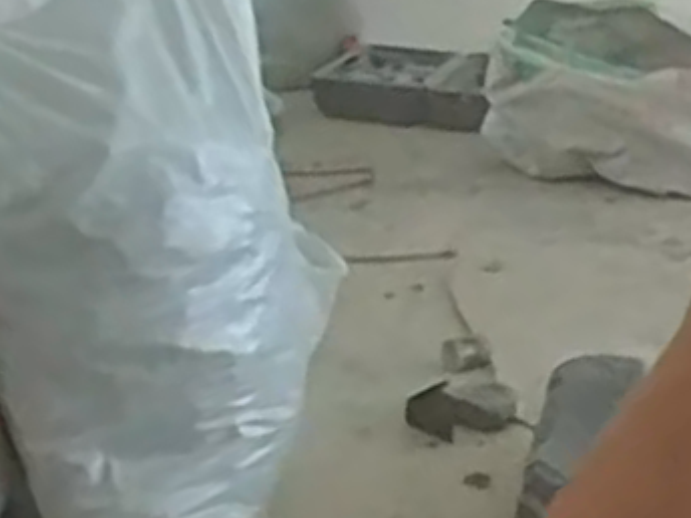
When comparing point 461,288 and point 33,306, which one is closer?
point 33,306

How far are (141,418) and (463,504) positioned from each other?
367 mm

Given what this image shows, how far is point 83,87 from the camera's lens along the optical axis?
3.672ft

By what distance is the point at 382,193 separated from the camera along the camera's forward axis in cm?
214.2

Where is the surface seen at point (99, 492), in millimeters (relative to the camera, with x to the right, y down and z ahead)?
(-202, 193, 1124)

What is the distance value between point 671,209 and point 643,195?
0.190ft

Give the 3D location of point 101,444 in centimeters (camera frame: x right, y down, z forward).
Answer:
(-19.9, 15.2, 111.3)

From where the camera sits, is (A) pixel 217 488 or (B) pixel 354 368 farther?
(B) pixel 354 368

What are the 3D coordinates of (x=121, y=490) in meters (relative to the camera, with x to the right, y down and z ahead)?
(-0.185, 0.192, 1.129)

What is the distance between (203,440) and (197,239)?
0.179m

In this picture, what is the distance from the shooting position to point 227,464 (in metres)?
1.172

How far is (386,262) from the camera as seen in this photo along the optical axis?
1.854 metres

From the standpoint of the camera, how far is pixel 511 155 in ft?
7.221

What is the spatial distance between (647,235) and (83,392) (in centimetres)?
114.2

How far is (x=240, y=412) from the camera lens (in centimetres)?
116.2

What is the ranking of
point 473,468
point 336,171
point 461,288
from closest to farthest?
point 473,468, point 461,288, point 336,171

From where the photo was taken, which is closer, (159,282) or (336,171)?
(159,282)

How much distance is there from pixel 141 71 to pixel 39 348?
24.1cm

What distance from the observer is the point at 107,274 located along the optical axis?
1.063 meters

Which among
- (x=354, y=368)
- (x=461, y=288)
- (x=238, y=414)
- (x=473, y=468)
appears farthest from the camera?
(x=461, y=288)

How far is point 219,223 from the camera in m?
1.129

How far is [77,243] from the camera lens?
1052mm
